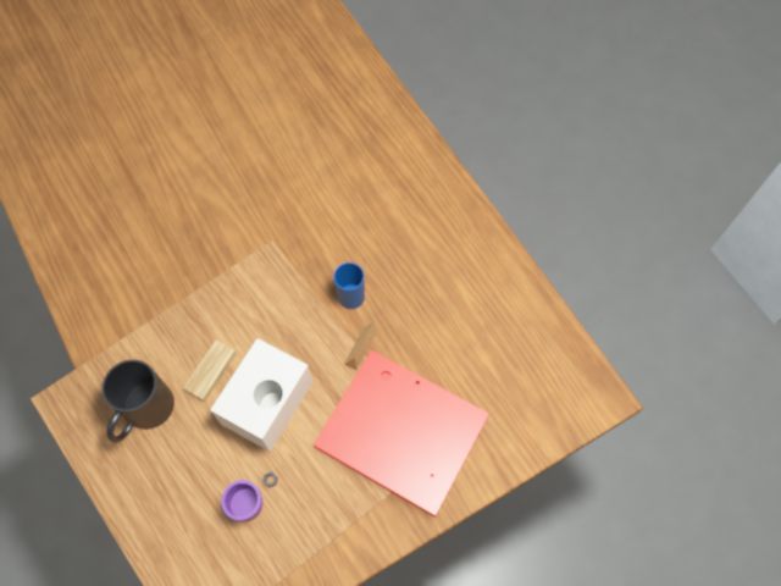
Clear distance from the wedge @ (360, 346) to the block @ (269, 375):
5.4cm
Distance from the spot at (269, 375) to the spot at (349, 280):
21.6cm
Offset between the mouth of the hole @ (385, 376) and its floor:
0.8cm
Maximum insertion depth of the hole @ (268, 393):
6.4cm
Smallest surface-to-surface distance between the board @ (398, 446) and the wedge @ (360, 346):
0.7cm
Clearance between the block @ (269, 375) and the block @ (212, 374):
4.1cm
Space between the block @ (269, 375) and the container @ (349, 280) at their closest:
12.8cm
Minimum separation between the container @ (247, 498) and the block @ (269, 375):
5.3cm
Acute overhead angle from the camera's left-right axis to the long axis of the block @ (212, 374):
61 deg
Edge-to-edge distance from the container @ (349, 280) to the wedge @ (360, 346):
3.7cm
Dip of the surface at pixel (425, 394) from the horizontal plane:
0 deg
